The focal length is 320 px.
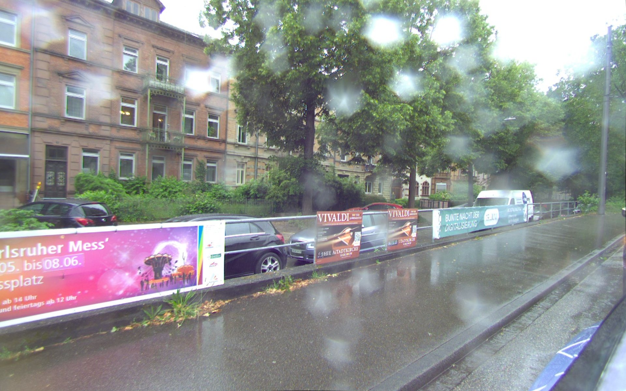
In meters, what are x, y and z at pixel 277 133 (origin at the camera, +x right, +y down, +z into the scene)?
(-1.60, -2.92, 16.78)

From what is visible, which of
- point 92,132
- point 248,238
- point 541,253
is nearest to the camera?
point 248,238

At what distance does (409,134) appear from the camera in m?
14.6

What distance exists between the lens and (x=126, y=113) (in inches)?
989

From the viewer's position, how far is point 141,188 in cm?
2160

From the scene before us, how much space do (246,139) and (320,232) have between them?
24775 mm

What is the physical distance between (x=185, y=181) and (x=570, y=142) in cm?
4445

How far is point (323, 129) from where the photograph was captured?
82.3 feet

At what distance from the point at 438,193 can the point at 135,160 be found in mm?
41864

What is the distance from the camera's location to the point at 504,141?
28.0 meters

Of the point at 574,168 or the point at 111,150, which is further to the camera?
the point at 574,168

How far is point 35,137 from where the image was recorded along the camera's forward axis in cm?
1909

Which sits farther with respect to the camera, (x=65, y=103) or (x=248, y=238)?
(x=65, y=103)

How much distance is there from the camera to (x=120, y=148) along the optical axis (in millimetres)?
22154

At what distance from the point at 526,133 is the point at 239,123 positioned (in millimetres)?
27119

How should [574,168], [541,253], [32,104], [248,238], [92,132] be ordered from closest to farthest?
[248,238] < [541,253] < [32,104] < [92,132] < [574,168]

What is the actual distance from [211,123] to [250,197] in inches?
356

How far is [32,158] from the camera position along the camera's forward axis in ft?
62.6

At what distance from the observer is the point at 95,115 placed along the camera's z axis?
2109 centimetres

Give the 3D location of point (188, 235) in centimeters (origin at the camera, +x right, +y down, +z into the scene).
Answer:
(-143, 50, 387)

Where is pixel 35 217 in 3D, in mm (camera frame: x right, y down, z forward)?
(-7626, 686, 9023)

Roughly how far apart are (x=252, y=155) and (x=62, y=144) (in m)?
13.7
